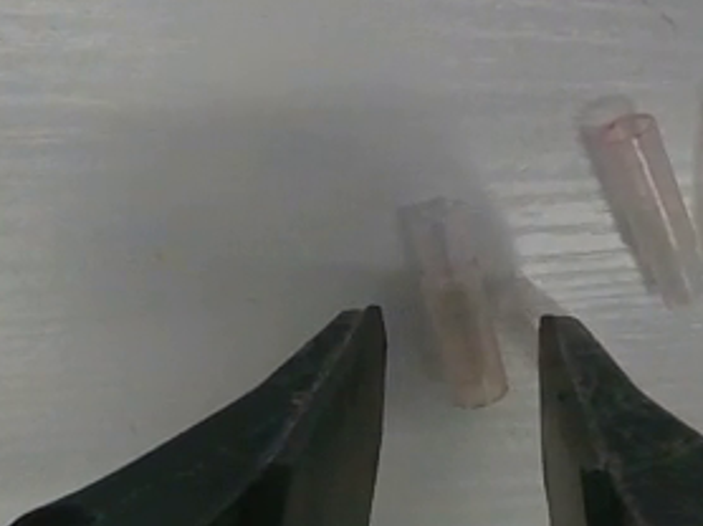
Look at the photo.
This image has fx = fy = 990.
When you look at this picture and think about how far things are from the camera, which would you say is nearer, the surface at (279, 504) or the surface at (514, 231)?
surface at (279, 504)

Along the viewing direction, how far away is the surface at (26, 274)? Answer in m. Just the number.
0.151

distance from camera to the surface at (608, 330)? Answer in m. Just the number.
0.162

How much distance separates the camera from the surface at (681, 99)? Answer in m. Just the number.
0.149

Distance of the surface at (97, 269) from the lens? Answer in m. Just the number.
0.151

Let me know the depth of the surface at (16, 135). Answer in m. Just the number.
0.144

